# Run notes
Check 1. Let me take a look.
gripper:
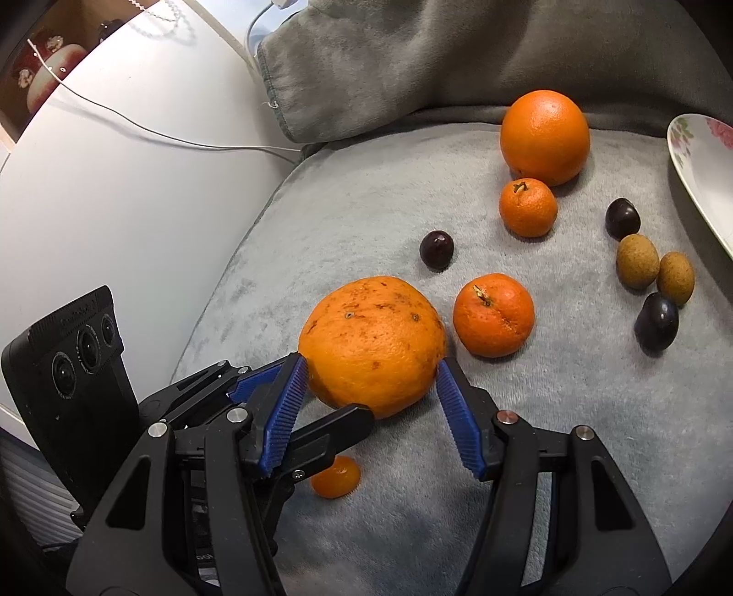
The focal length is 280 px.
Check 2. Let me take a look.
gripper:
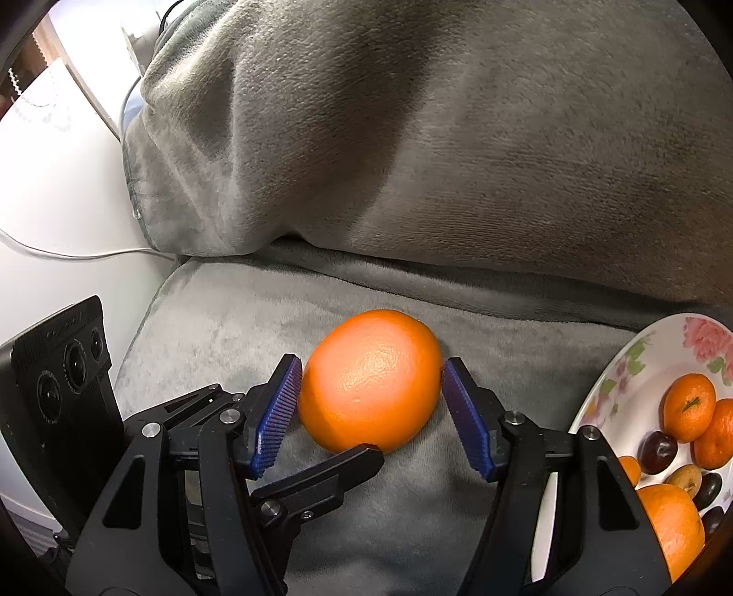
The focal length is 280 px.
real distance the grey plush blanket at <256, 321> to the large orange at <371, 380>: 14.4 cm
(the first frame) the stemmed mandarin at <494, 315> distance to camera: 11.4 cm
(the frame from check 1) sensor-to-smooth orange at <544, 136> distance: 12.3 cm
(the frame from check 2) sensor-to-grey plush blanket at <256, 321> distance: 21.5 cm
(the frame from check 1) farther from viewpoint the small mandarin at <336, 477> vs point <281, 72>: point <281, 72>
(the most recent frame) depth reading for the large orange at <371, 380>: 10.4 cm
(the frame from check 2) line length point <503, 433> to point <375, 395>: 5.0 cm
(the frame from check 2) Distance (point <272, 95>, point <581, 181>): 11.3 cm
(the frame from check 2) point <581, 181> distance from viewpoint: 6.3 cm
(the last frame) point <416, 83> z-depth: 7.5 cm
